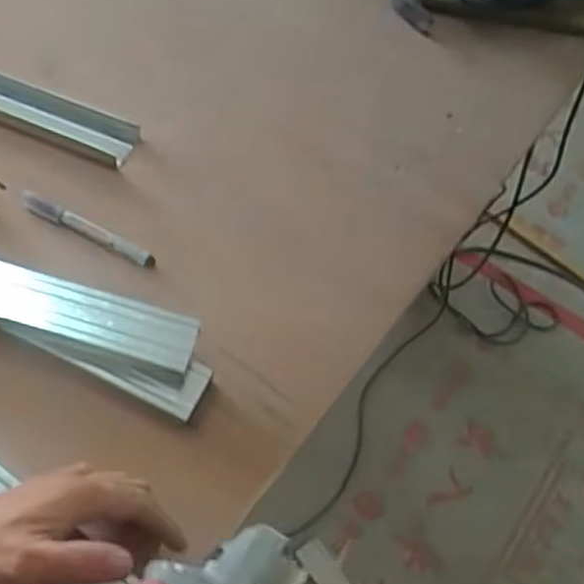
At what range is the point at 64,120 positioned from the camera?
0.694 meters

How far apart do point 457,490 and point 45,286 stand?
101.8 centimetres

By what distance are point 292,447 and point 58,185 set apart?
0.308 m

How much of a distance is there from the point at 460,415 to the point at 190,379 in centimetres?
99.8

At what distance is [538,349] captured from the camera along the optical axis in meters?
1.608

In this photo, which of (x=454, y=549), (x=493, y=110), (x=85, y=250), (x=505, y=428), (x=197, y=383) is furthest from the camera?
(x=505, y=428)

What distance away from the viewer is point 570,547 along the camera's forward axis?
1.381 meters

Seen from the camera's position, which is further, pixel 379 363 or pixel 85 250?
pixel 379 363

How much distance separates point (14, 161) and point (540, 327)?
49.14 inches

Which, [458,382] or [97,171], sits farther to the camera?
[458,382]

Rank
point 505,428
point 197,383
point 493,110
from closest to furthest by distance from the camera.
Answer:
point 197,383 < point 493,110 < point 505,428

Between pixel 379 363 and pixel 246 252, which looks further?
pixel 379 363

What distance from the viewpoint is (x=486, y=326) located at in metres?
1.597

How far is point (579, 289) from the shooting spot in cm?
173.5

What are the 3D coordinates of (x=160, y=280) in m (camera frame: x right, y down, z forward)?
(-0.112, -0.010, 0.632)

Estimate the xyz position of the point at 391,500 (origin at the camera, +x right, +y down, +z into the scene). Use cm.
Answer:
(17.2, 36.8, 135.9)

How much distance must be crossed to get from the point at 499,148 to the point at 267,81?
356 mm

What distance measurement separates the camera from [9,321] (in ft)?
1.818

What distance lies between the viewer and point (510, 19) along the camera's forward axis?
0.907m

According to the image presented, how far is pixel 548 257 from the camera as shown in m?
1.750

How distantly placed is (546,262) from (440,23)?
3.191ft

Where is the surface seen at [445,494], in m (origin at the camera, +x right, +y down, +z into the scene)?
(0.269, 0.359, 1.383)

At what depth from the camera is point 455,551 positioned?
4.380 feet
